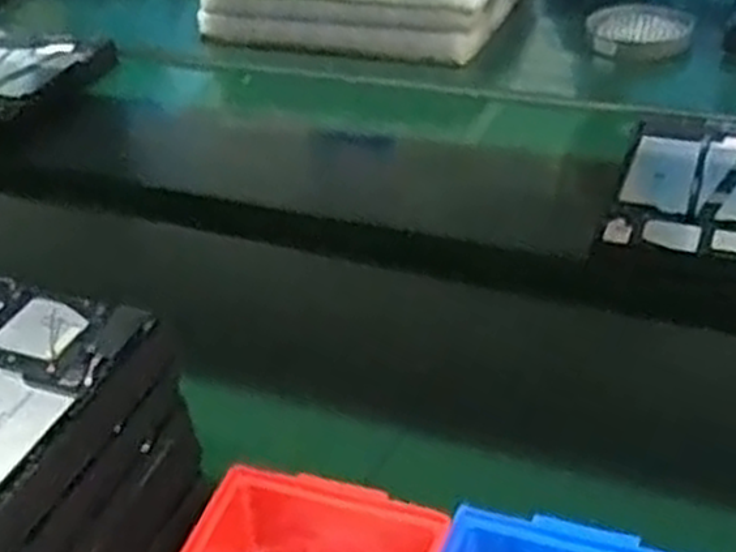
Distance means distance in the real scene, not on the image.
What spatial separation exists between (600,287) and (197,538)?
0.45 meters

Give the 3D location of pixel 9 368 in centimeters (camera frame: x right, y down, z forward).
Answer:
(-17.2, 4.4, 48.9)

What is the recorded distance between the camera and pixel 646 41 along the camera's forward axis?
3.725 feet

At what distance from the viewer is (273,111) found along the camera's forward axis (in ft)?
4.16

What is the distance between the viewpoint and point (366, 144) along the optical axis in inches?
52.31

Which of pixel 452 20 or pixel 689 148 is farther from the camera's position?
pixel 452 20

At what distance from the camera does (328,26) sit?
1168 mm

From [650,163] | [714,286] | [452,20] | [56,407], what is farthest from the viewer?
[452,20]

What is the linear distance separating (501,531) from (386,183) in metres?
0.92

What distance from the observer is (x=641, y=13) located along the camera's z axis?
3.833 feet

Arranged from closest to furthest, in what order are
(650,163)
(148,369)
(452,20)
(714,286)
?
(148,369) < (714,286) < (650,163) < (452,20)

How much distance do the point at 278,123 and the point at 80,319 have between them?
0.80 meters

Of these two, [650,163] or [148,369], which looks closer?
[148,369]

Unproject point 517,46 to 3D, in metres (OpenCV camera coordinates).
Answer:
(0.186, -0.287, 1.301)

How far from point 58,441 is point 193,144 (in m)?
1.31

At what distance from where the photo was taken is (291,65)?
1203 millimetres

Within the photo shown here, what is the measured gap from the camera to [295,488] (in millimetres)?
522

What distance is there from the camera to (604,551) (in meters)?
0.48

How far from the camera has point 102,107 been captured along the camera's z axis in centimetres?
123.6

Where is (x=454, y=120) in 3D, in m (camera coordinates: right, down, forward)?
(0.102, -0.184, 1.227)

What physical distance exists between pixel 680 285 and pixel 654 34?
434mm

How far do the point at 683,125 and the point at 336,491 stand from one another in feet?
1.91
